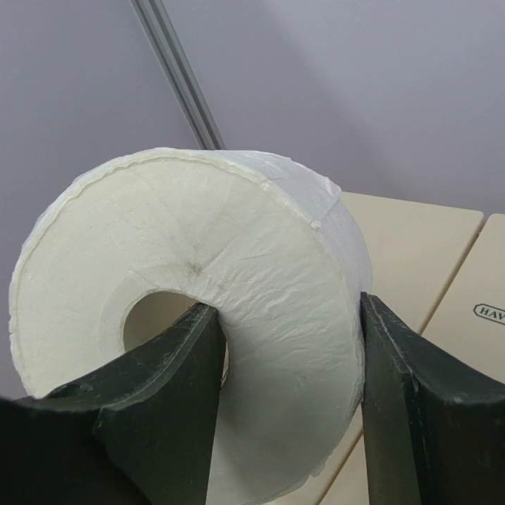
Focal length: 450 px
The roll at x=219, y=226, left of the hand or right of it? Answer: left
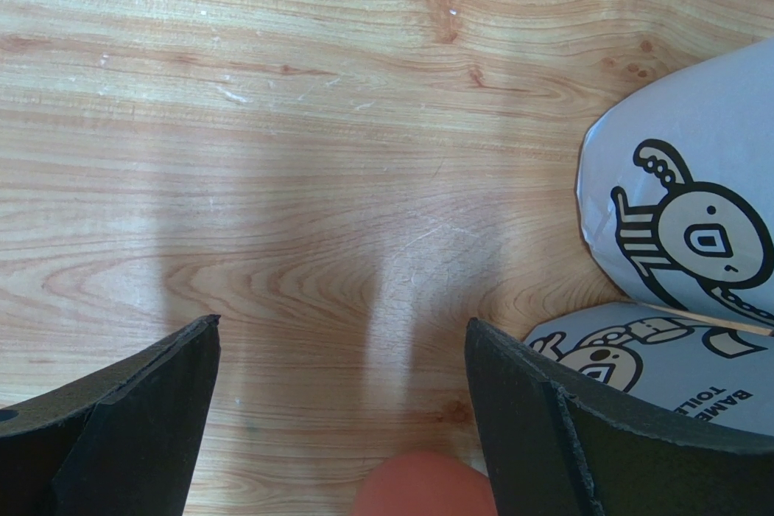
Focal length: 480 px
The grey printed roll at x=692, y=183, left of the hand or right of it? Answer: right
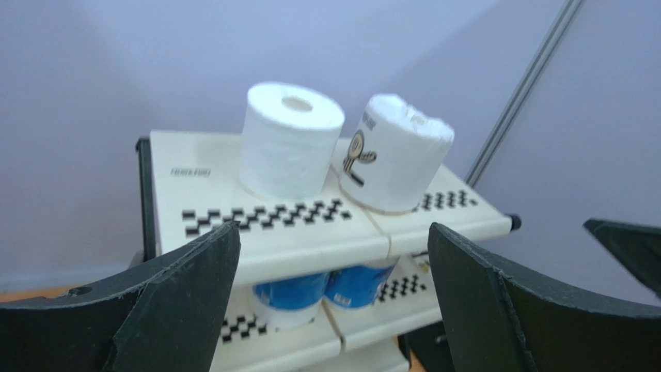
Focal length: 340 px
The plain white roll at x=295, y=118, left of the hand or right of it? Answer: left
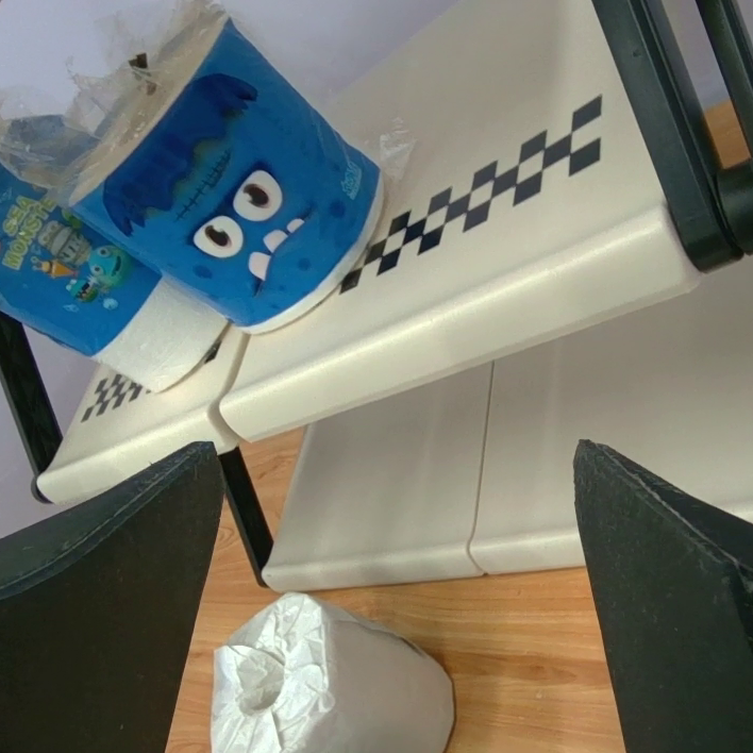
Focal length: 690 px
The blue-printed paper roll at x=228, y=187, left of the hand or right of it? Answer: left
